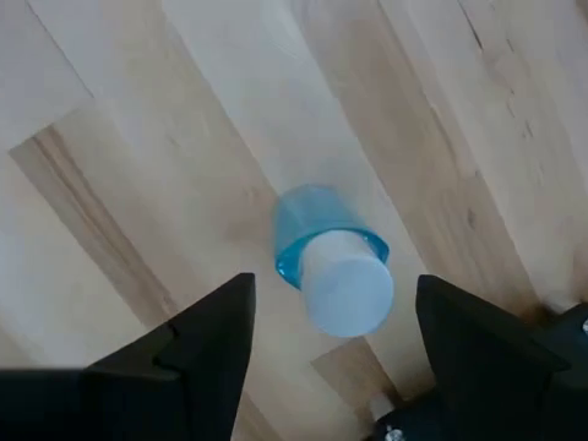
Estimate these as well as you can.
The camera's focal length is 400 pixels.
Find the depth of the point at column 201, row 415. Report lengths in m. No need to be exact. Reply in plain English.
Maybe 0.07m.
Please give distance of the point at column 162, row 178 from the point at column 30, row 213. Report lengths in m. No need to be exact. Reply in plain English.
They're about 0.06m apart.
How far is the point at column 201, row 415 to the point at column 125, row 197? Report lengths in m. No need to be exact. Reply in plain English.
It's about 0.13m.
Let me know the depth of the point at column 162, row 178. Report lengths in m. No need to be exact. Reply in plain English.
It's 0.17m away.
